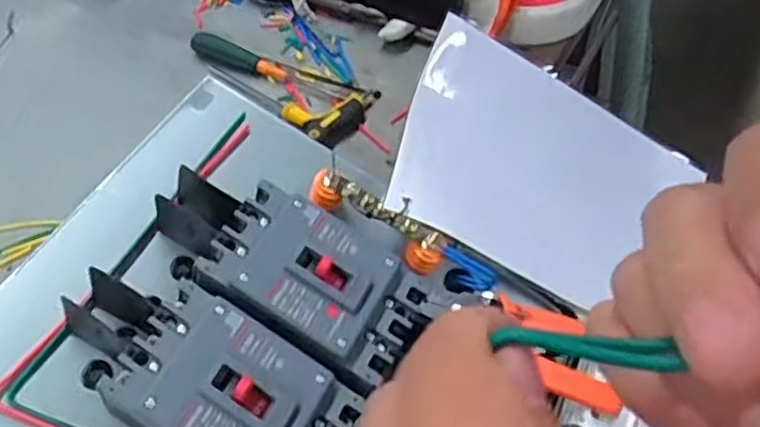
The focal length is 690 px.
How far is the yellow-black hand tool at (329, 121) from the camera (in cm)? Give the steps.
Opposite edges: (280, 110), (379, 98)
Actual size parallel to the image plane ≈ 9.1 cm
Size in the image = sqrt((379 - 280)^2 + (110 - 98)^2) = 100 px
Depth = focal length * actual size / size in the image = 690 * 9.1 / 100 = 62.8 cm
